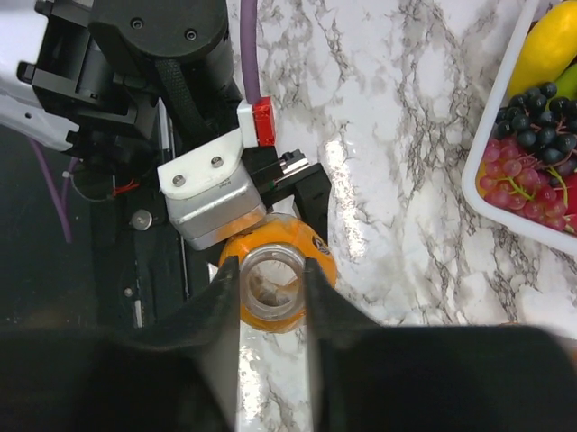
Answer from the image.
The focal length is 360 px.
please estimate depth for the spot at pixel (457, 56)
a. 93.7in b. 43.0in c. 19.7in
c
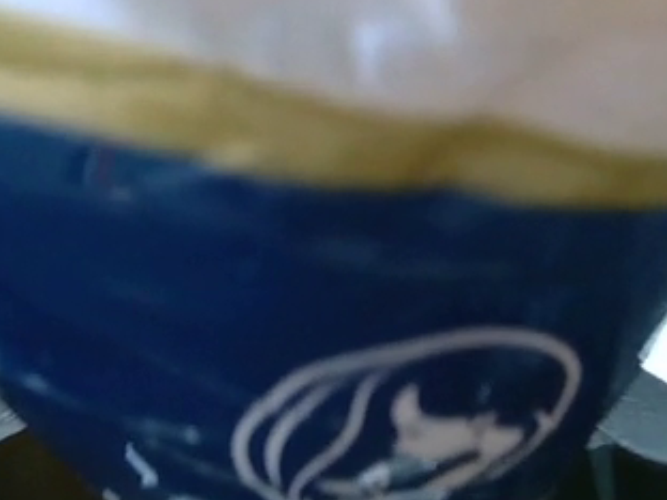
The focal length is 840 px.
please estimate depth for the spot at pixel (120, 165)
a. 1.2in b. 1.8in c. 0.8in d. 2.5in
b
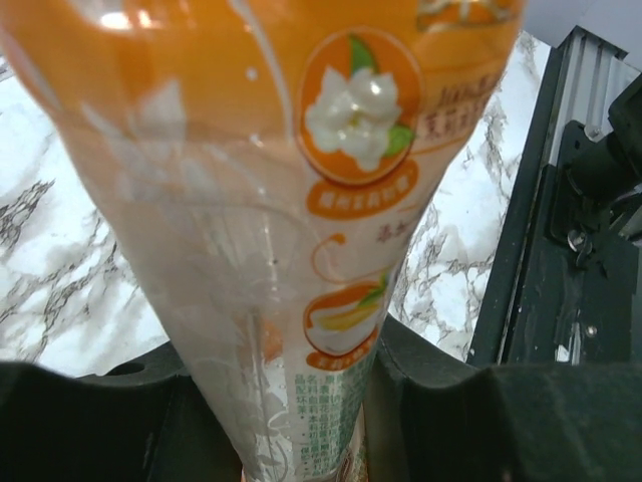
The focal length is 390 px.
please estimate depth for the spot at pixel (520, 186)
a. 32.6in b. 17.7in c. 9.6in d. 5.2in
b
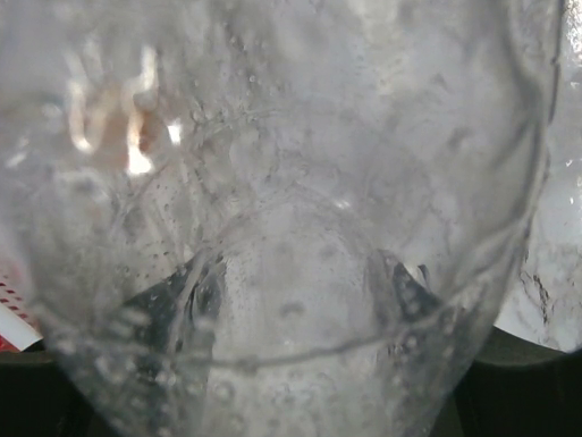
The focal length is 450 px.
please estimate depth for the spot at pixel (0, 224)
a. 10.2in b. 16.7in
b
